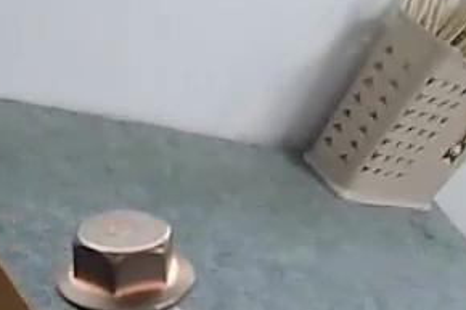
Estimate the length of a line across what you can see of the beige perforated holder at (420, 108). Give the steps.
True size ≈ 15.4 cm
Edges: (366, 202), (460, 53)
Apparent size = sqrt((460 - 366)^2 + (202 - 53)^2) = 176 px
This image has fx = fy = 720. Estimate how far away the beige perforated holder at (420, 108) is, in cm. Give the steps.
Depth = focal length * true size / apparent size = 720 * 15.4 / 176 = 63.0 cm
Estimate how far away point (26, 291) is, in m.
0.389
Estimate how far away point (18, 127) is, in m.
0.511
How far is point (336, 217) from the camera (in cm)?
62.3
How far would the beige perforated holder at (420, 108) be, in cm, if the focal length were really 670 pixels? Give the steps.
Depth = focal length * true size / apparent size = 670 * 15.4 / 176 = 58.6 cm
